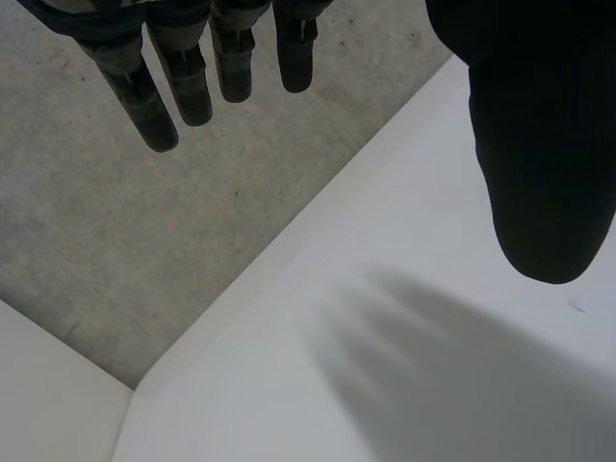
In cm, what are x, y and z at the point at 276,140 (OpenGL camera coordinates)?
(-5.4, 15.8, -63.4)

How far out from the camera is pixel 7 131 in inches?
20.97

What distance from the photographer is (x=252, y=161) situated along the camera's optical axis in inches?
24.76

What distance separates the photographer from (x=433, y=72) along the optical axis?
0.688 meters

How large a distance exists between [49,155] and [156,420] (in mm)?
406

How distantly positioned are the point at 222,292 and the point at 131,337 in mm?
165

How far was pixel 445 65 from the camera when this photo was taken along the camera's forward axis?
67.7 cm

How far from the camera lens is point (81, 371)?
1.846ft

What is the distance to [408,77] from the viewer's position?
679 millimetres

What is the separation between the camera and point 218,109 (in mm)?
601

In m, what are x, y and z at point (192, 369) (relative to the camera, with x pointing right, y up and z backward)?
(-0.148, -0.172, -0.481)

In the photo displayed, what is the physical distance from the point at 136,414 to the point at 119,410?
2.04 inches

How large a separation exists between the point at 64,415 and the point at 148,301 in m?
0.194

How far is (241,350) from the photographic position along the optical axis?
0.413 m

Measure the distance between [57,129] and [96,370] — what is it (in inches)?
14.65

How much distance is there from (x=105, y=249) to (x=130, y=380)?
226 millimetres

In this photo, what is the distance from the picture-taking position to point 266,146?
631mm

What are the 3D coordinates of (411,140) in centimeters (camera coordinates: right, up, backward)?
(13.8, 12.7, -50.7)
